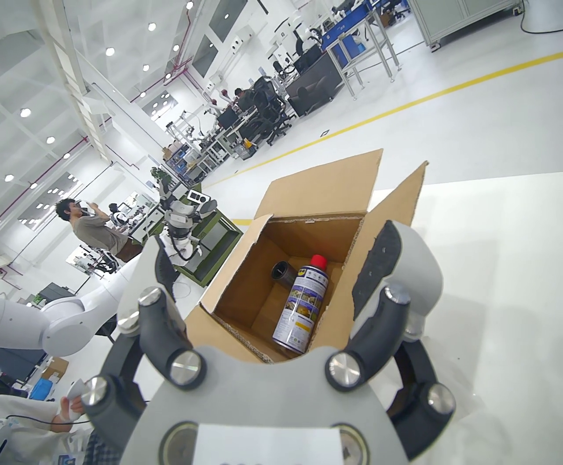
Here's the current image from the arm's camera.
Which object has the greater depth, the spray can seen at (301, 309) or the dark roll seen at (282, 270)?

Looks like the dark roll.

